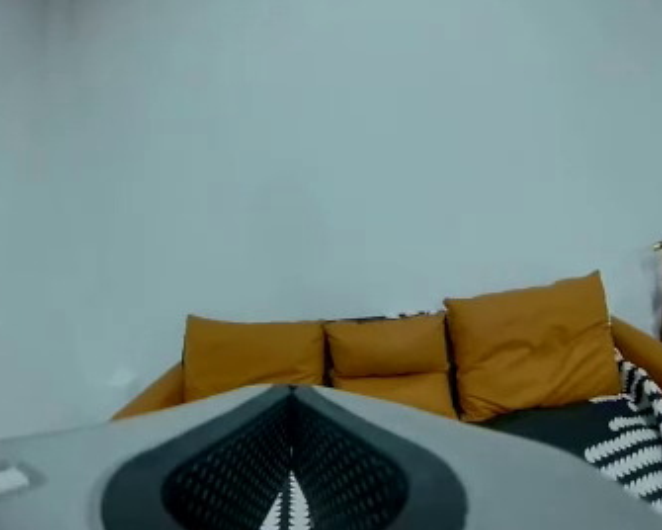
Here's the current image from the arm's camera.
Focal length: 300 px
Tell me if the spot at pixel (117, 145) is nearer to the camera than 0.53 m. (Y/N) N
The spot at pixel (255, 285) and the spot at pixel (271, 335): which of them is farther from the lens? The spot at pixel (255, 285), it's more distant.
In this picture, how far from the camera is the spot at pixel (28, 212)? Depth: 0.919 m.
